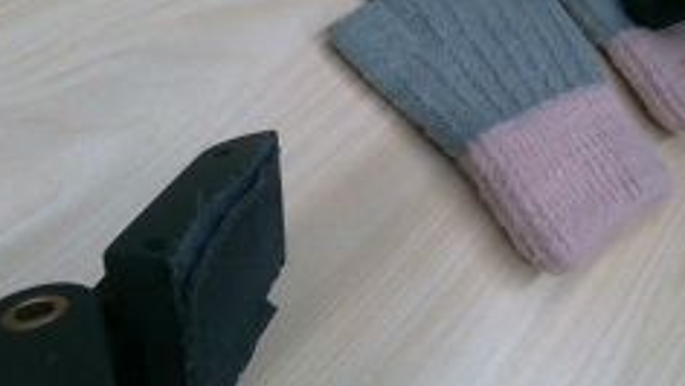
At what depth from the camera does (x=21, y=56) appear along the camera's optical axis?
194 millimetres

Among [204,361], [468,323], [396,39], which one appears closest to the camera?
[204,361]

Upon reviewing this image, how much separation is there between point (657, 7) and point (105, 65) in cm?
21.7

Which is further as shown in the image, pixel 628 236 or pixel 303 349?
pixel 628 236

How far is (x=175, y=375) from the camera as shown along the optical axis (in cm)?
7.6

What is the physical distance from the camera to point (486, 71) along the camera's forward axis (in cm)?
22.5

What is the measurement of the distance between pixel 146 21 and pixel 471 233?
0.13 m

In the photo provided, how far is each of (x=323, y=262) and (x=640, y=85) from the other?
15.6 cm

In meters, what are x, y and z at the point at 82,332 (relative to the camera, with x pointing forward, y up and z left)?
(0.068, -0.013, 0.025)

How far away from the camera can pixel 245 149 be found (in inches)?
3.73

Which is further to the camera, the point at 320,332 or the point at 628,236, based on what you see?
the point at 628,236

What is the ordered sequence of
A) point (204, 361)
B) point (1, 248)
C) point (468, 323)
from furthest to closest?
1. point (468, 323)
2. point (1, 248)
3. point (204, 361)

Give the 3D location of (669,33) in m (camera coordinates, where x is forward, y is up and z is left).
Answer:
(0.260, 0.071, -0.147)

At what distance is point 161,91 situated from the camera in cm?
20.1

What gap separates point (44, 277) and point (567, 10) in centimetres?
21.7

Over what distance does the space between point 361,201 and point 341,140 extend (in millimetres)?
22

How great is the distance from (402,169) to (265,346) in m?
0.07

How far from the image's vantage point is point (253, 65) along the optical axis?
214 mm

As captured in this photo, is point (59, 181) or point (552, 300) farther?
point (552, 300)

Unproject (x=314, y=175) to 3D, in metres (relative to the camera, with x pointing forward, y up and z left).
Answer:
(0.204, 0.006, 0.008)

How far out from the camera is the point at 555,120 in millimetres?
220

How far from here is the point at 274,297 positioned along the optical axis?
0.19 metres

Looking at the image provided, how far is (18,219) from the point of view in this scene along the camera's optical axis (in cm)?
17.7
